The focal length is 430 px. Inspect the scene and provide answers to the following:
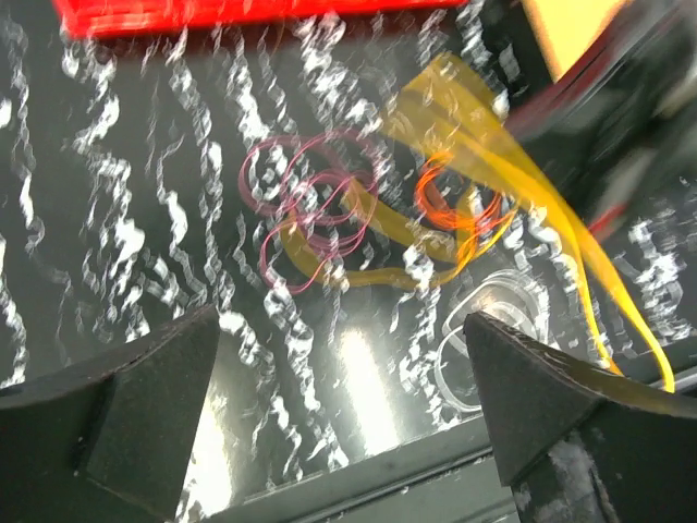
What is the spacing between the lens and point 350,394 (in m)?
0.45

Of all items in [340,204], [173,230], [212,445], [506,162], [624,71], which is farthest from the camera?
[340,204]

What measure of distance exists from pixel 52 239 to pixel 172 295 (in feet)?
0.45

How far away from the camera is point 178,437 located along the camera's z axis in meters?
0.11

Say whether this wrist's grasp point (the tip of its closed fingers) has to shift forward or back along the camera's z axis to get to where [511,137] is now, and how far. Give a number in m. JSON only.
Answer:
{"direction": "forward", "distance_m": 0.072}

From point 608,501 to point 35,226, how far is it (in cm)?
52.6

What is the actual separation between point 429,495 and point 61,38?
2.136ft

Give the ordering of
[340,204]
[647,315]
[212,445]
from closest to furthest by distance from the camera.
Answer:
[212,445] → [340,204] → [647,315]

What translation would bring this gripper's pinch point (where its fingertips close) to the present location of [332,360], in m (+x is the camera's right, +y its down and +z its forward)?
(-0.017, 0.082, 0.306)

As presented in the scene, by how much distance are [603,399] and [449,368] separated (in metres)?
0.41

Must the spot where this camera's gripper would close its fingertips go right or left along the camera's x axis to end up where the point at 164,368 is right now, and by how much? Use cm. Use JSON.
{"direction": "left", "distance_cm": 4.3}

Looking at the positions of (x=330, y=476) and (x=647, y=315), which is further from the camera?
(x=647, y=315)

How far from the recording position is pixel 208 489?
1.349 feet

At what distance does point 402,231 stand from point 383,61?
0.746ft

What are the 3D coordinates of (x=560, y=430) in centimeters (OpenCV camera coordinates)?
(4.3, 3.4, 8.7)

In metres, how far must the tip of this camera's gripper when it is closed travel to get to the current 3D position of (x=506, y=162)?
0.14

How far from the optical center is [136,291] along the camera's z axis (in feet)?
1.44

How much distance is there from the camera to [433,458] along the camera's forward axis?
1.494ft

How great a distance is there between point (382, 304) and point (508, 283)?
15.6 cm

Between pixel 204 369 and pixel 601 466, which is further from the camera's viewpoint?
pixel 204 369

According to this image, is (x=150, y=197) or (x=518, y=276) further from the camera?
(x=518, y=276)

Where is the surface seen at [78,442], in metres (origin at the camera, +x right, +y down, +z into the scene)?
(-0.045, 0.029, 0.069)

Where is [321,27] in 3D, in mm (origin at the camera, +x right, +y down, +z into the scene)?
(-36, -304, 539)

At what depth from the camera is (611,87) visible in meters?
0.18

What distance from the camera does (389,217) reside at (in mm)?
499

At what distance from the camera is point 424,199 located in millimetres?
510

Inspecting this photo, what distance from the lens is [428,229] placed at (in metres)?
0.50
